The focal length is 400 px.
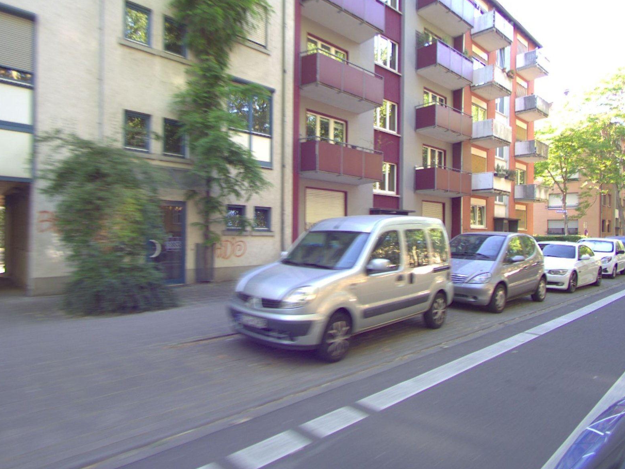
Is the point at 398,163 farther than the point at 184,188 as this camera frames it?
Yes

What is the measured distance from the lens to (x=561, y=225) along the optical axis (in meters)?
47.1

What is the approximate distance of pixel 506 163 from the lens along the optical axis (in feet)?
86.1

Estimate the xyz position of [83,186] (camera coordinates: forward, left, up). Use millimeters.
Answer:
(6530, 3947, 797)

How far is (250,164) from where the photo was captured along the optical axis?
9796mm

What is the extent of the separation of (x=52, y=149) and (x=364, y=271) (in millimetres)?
7346

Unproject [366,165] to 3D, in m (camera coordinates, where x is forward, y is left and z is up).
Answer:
(14.89, -1.96, 2.47)

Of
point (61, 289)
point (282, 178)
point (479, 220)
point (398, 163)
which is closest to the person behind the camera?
point (61, 289)

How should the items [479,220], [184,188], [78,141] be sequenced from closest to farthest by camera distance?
[78,141]
[184,188]
[479,220]

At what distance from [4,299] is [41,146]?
10.3 ft

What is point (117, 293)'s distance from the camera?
6.53 metres

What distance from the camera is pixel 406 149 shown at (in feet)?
61.6

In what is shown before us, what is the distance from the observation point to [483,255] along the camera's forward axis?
339 inches

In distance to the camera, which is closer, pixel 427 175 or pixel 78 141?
pixel 78 141

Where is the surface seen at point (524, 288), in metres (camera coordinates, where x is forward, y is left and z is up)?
(9.03, -4.58, -1.12)

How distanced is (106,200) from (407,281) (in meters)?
5.27

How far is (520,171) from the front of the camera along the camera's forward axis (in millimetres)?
27896

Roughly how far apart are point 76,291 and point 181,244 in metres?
4.00

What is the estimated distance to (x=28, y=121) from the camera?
7944 mm

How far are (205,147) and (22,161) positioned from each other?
12.4 feet

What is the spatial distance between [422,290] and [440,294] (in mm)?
637

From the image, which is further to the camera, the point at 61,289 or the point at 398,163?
the point at 398,163

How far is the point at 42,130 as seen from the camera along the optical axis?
7.17 metres
